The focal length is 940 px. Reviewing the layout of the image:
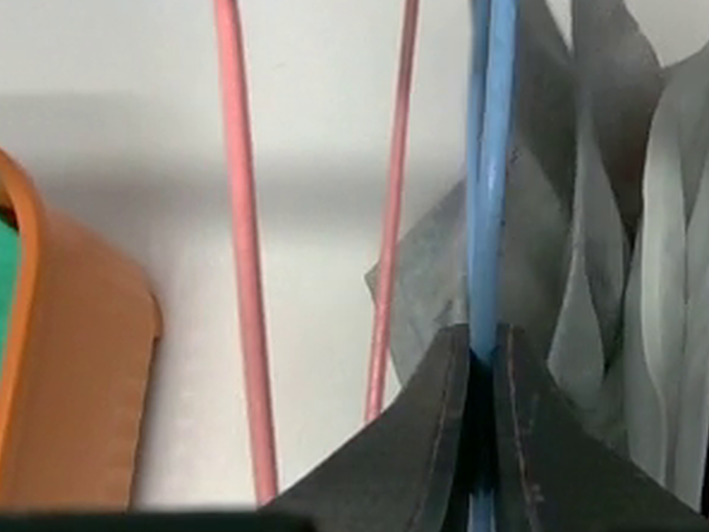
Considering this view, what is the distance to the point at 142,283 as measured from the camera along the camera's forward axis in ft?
1.906

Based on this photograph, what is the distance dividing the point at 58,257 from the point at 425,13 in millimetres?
287

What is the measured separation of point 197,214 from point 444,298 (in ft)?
0.593

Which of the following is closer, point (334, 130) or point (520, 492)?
point (520, 492)

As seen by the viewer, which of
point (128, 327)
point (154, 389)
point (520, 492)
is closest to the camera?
point (520, 492)

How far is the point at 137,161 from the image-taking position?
2.126ft

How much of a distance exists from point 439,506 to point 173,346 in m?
0.536

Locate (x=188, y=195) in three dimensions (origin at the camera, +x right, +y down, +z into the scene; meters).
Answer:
(-0.106, -0.047, 0.630)

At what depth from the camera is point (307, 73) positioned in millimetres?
630

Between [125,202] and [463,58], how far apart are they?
24.2cm

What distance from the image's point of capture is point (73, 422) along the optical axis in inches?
19.46

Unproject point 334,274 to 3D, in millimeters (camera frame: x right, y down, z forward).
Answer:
(-11, 5, 586)

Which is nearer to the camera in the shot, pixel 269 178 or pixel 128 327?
pixel 128 327

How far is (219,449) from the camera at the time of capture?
22.73 inches

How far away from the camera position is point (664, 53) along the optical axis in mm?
560

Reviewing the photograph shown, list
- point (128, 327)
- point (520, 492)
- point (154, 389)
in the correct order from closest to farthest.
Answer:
point (520, 492)
point (128, 327)
point (154, 389)

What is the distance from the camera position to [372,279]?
1.880ft

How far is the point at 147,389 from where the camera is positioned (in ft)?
1.968

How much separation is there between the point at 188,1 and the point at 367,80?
0.497 feet

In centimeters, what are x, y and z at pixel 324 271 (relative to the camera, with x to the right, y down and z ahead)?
(-1.7, 0.3, 58.8)

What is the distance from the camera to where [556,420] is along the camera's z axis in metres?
0.102

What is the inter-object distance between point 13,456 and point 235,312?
19.4 centimetres
